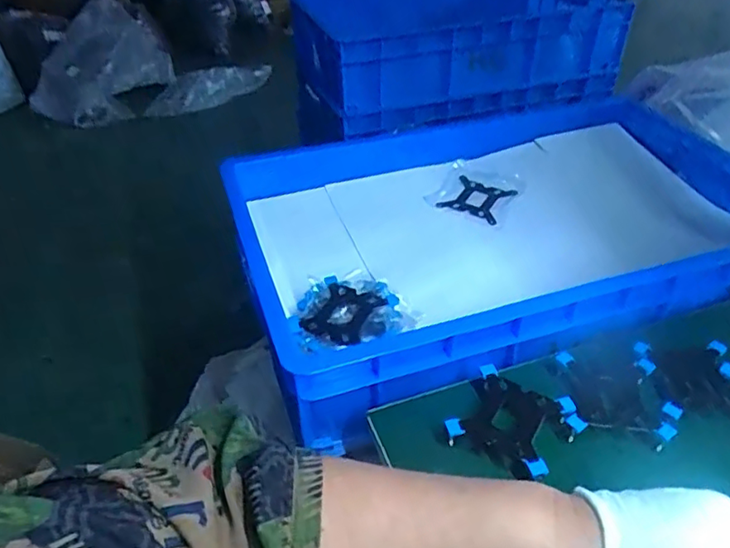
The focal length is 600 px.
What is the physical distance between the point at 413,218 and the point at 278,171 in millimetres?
195

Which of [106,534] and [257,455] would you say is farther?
[257,455]

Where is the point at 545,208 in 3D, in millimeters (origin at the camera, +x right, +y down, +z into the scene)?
(257, -93, 845)

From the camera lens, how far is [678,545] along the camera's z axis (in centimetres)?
33.1

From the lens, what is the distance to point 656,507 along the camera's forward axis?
1.169 ft

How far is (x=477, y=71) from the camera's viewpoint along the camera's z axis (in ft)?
3.99

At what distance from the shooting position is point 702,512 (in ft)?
1.15

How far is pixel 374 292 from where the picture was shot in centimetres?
63.9

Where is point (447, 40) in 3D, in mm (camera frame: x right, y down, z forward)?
(171, -484, 1233)

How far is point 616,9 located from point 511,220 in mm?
751

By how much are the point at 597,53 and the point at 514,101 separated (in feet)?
0.73

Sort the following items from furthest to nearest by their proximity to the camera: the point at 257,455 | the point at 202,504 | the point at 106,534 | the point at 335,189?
the point at 335,189 > the point at 257,455 > the point at 202,504 > the point at 106,534

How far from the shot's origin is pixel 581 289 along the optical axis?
588 mm

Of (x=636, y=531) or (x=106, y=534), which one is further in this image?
(x=636, y=531)

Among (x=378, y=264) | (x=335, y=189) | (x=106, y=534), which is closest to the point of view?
(x=106, y=534)

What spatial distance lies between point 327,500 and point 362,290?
30.1cm

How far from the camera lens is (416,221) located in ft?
2.69

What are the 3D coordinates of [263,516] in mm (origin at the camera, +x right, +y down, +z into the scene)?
(-59, 141, 347)

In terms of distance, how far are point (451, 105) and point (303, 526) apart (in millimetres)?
1051

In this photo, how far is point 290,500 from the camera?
1.202 ft

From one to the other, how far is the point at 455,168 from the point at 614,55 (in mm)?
700

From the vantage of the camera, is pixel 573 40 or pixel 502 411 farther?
pixel 573 40

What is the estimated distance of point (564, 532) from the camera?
0.34 metres
